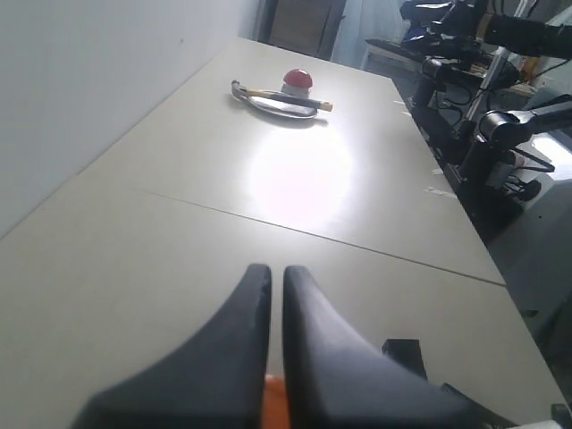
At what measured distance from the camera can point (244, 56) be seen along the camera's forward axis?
1.574 meters

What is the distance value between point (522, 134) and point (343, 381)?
1.011m

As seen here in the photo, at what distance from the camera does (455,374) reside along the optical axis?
0.517 m

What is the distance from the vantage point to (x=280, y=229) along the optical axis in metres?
0.686

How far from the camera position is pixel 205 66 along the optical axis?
1347 millimetres

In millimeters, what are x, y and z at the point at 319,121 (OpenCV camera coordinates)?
(94, -196, 1178)

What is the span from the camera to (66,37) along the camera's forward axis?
550 mm

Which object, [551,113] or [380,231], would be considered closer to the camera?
[380,231]

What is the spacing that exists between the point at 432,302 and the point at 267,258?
0.239 meters

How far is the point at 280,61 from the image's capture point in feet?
5.387

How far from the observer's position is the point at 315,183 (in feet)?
2.799

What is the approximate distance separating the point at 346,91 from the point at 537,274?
80.2cm

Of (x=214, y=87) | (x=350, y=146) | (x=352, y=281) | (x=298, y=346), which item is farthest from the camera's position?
(x=214, y=87)

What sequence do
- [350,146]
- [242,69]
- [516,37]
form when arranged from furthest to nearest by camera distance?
1. [242,69]
2. [350,146]
3. [516,37]

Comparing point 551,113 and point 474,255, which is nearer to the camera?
point 474,255

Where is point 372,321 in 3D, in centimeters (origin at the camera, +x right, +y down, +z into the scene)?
(11.1, 16.1, 55.9)

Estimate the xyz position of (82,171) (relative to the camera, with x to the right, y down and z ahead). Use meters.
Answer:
(-0.314, -0.036, 0.690)

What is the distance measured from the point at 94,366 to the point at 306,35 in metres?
3.111

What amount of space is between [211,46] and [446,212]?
2.918 feet

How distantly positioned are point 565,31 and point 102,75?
88.1 centimetres

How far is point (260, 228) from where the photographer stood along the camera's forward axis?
0.675 m

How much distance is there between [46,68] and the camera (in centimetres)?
52.5

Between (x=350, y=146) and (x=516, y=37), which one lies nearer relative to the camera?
(x=516, y=37)
